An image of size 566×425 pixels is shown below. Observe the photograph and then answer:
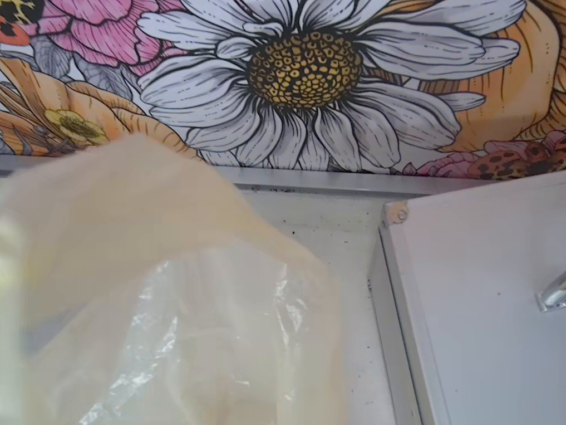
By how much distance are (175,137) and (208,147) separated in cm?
3.8

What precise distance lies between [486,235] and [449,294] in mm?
44

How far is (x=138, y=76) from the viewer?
39.0 cm

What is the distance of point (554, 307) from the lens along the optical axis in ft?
0.657

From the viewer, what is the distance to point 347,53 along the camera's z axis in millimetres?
327

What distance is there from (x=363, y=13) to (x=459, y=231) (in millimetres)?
167

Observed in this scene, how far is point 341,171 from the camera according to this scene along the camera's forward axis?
1.541 feet

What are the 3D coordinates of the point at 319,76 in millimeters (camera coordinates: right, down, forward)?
(34, -109, 352)

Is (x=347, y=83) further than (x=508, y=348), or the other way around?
(x=347, y=83)

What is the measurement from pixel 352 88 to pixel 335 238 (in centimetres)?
14.4

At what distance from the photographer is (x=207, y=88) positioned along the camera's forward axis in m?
0.389

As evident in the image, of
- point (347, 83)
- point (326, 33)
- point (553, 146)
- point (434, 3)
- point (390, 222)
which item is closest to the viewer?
point (390, 222)

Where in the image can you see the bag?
(78, 355)

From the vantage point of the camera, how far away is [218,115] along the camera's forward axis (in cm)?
41.7

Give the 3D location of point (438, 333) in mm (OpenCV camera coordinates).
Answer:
(92, 67, 207)

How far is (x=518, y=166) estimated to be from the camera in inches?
16.10

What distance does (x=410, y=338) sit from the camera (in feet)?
0.712

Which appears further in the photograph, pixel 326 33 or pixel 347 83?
pixel 347 83
